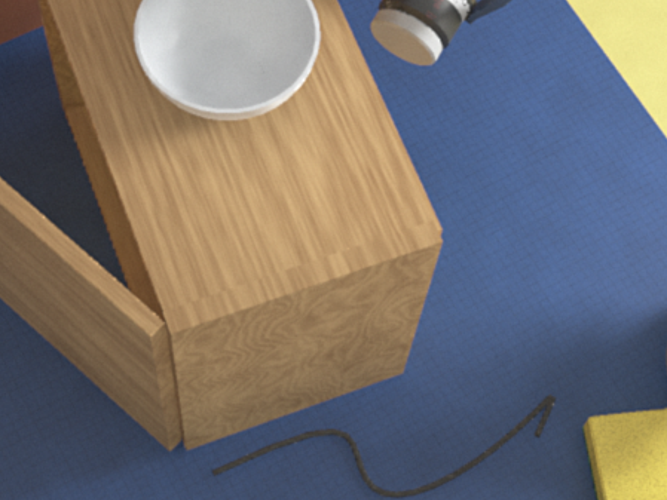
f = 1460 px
Prompt: Distance of pixel (363, 149) from the lens?
Response: 104 centimetres

Prompt: does the camera sit more than 300 centimetres from pixel (54, 86)
Response: No

Prompt: Quick one: depth of pixel (465, 479)?
Response: 123 centimetres

Prompt: Range to pixel (416, 158)?
Response: 135 centimetres

Prompt: Which is nearer to the camera, would you say: pixel (596, 295) or pixel (361, 239)?
Response: Pixel (361, 239)

